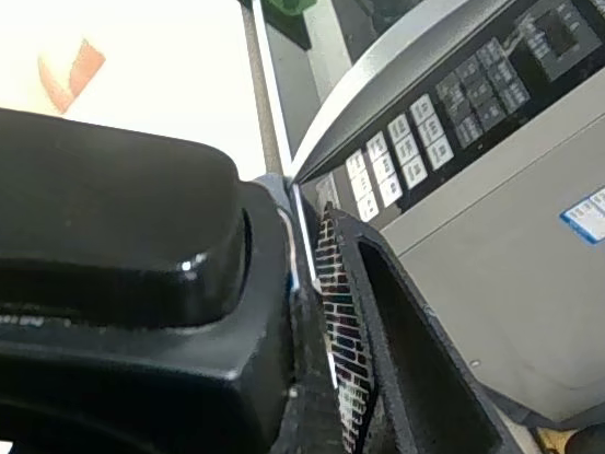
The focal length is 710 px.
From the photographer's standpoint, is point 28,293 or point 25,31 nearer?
point 28,293

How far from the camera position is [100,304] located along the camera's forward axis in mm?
57

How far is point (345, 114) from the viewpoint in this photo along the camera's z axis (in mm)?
517

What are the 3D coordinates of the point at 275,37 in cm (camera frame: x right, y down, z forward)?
(-3.0, -18.5, 71.3)

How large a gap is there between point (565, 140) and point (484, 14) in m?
0.102

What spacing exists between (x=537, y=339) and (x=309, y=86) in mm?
278

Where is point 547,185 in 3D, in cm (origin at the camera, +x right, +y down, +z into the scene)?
(14.0, -2.3, 44.4)

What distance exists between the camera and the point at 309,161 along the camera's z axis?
0.541m

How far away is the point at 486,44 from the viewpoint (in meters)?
0.461

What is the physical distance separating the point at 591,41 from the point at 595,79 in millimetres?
25

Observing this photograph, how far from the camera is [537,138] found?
42.0 centimetres

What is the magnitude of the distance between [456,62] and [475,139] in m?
0.064

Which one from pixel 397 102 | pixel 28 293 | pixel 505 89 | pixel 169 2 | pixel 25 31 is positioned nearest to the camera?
pixel 28 293

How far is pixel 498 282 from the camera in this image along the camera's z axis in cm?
51.0

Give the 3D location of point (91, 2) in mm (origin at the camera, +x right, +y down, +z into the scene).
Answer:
(-173, -183, 569)

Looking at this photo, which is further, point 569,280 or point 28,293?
point 569,280

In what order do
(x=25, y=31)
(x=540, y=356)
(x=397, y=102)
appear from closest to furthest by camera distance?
(x=25, y=31)
(x=397, y=102)
(x=540, y=356)

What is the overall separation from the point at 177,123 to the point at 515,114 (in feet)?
0.828

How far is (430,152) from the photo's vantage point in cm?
46.0

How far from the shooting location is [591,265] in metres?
0.507

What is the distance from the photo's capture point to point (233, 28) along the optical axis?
73.6cm

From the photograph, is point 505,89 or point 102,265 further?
point 505,89

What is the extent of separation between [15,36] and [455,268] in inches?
13.13
